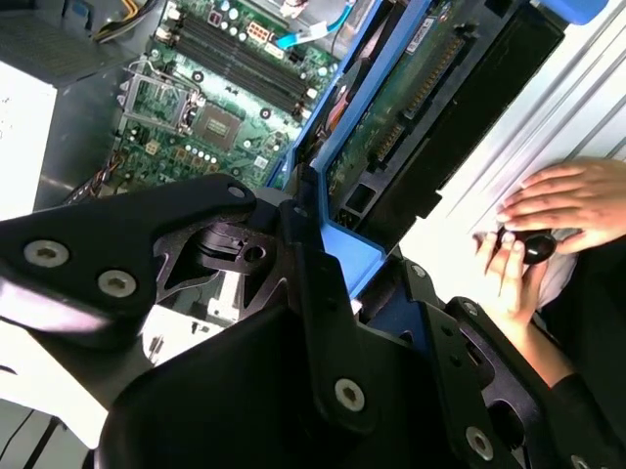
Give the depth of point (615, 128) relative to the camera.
I'd estimate 42.9 centimeters.

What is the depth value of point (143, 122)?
Somewhere near 39.7 centimeters.

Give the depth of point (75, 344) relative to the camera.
Maybe 6.5 centimeters.

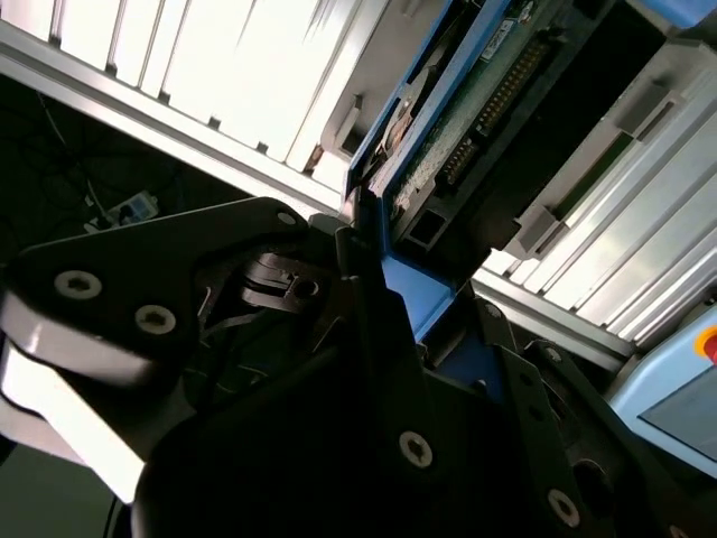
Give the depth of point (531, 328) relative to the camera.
I'd estimate 43.1 centimeters.

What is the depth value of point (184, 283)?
Somewhere near 7.9 centimeters.

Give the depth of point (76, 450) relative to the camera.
Maybe 6.9 centimeters.

